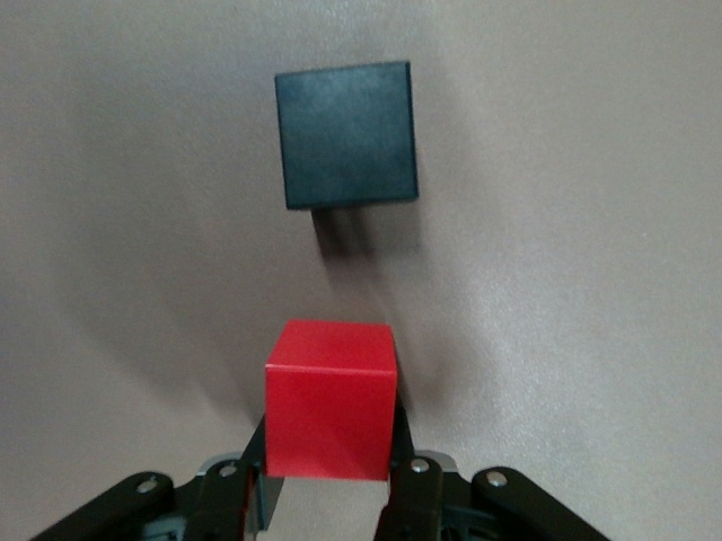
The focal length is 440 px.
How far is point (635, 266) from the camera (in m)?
0.142
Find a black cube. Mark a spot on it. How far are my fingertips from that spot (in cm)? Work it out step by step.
Where the fingertips would meet: at (335, 431), depth: about 16.4 cm
Black cube: at (346, 134), depth: about 10.1 cm
Ahead = object depth - fingertip depth = 10.1 - 16.4 = -6.3 cm
Right of the fingertips: about 0.7 cm
Down from the fingertips: about -9.2 cm
Distance = sqrt(ahead^2 + right^2 + down^2) = sqrt((-6.3)^2 + 0.7^2 + (-9.2)^2) = 11.2 cm
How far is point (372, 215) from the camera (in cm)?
14.5
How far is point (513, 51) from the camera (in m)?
0.137
